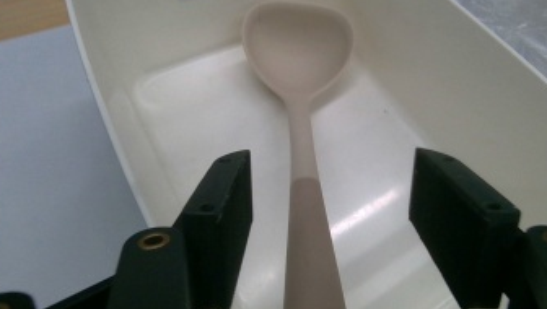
**If you measured from the camera, how much farther would the spoon at pixel (298, 51) be than the spot at (450, 272)? Tell me briefly.**
Close to 8.0 inches.

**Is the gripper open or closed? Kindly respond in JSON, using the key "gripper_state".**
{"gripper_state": "open"}

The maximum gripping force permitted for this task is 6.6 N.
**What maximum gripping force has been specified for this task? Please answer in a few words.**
6.6 N at most

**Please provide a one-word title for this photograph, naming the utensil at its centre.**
Spoon

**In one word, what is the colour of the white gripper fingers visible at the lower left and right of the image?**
Black

